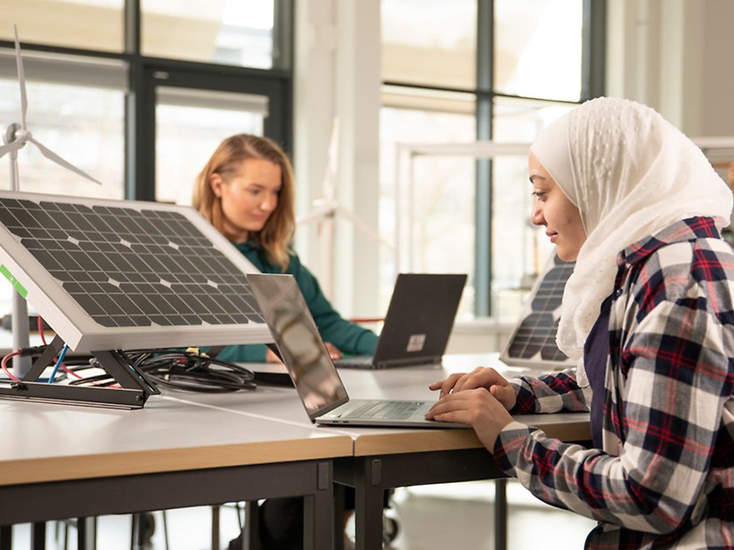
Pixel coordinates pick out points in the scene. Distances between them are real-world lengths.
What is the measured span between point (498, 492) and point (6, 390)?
121 cm

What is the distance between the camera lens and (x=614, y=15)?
7457mm

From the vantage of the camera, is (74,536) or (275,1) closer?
(74,536)

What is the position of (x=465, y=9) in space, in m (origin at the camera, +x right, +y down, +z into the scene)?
(0.73, -1.96, 6.93)

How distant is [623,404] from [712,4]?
725 centimetres

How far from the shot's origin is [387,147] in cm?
654

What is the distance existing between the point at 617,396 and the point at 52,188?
4855mm

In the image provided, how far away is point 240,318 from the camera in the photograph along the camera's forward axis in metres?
1.66

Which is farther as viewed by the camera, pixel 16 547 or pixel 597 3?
pixel 597 3

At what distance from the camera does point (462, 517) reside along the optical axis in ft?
12.9

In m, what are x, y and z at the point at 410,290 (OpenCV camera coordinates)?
(0.09, 0.03, 2.04)

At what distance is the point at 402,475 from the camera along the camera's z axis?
120 cm

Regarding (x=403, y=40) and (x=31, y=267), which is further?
(x=403, y=40)

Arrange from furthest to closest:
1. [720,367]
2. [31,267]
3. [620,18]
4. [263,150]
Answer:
1. [620,18]
2. [263,150]
3. [31,267]
4. [720,367]

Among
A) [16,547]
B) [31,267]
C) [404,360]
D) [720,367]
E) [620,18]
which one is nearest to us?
[720,367]

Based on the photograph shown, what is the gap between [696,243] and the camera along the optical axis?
1081 millimetres

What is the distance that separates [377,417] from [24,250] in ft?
1.98

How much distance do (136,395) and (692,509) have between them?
2.49 feet

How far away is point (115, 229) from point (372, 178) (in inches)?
176

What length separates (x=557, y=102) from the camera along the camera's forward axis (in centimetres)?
722

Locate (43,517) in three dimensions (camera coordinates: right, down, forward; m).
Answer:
(-0.34, 0.25, 0.98)

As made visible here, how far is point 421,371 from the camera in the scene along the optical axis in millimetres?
2054

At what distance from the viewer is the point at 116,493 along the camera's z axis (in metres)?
1.02
